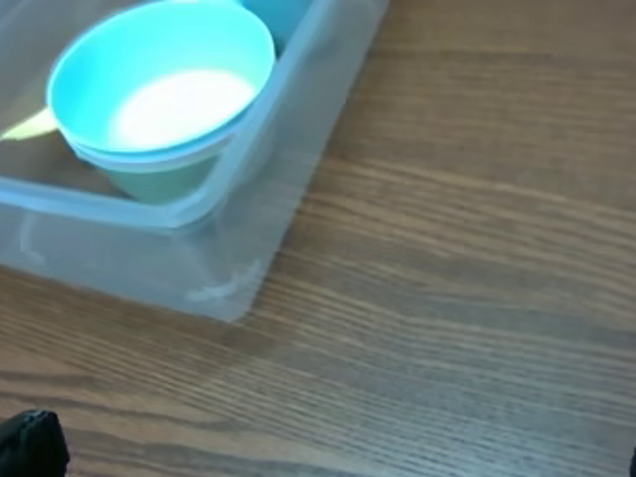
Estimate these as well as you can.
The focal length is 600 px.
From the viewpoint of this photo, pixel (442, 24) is 0.41 m away.
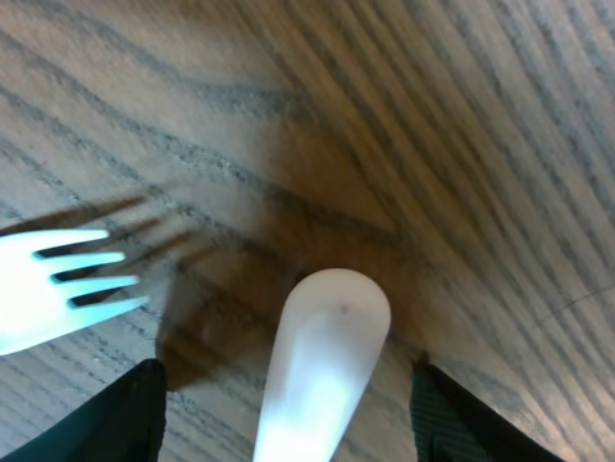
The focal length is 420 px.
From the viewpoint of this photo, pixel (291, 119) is 0.08 m away.
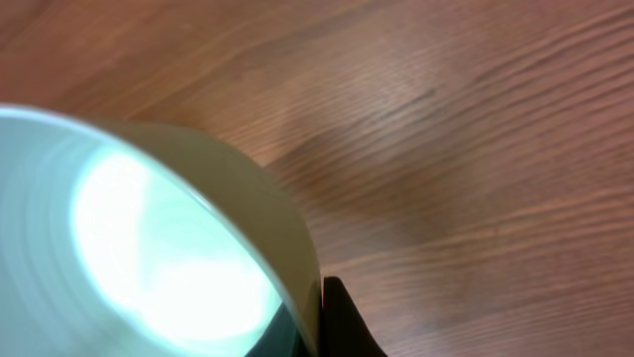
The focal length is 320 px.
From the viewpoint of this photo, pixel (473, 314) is 0.28 m away.
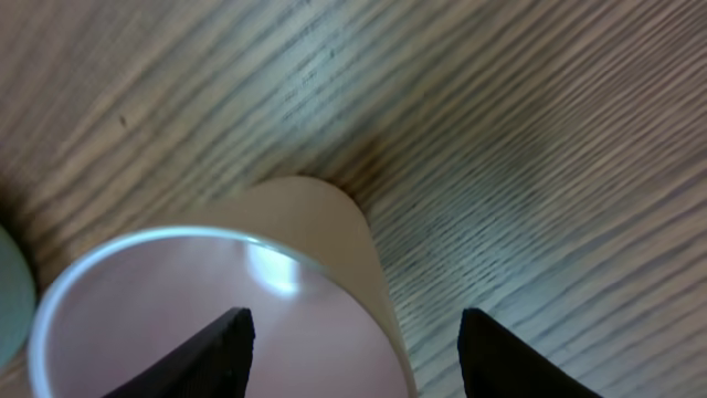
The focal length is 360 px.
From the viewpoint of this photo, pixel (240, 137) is 0.14 m away.
